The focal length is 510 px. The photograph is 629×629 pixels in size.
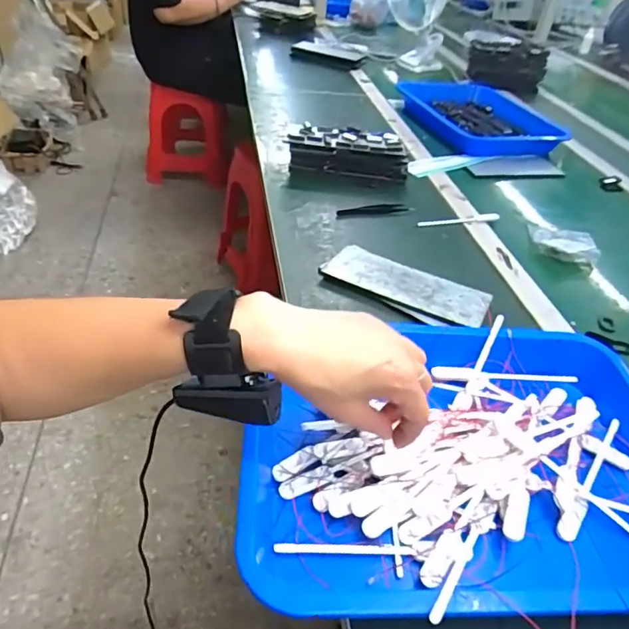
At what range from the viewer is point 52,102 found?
2237 millimetres

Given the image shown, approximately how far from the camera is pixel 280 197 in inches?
31.39

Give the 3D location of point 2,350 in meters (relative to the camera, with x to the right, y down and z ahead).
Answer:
(-0.191, 0.022, 0.313)

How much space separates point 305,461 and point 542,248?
0.53 meters

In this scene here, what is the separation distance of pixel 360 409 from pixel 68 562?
0.96 metres

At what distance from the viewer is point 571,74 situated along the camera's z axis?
5.809ft

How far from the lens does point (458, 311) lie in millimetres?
599

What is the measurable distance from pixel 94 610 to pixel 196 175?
6.100 feet

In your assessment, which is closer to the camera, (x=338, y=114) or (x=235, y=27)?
(x=338, y=114)

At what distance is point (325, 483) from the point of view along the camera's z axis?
0.41 meters

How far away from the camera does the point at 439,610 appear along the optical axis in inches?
11.86

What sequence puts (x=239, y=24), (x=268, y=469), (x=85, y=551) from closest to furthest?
(x=268, y=469) < (x=85, y=551) < (x=239, y=24)

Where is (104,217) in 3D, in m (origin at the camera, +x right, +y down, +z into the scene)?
(-0.889, -0.411, 2.158)

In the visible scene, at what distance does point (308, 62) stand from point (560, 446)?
1.29 m

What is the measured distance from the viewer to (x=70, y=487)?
1139 millimetres

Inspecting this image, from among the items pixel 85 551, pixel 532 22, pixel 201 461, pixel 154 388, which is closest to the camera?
pixel 85 551

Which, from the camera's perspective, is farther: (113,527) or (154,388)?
(154,388)

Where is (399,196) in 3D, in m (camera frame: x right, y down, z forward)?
(0.138, -0.193, 0.834)

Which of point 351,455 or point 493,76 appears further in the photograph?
point 493,76

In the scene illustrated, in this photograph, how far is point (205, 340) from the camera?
1.010 ft

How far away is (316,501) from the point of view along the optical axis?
396mm

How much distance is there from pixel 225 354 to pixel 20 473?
109.9cm

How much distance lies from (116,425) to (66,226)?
1.12 meters
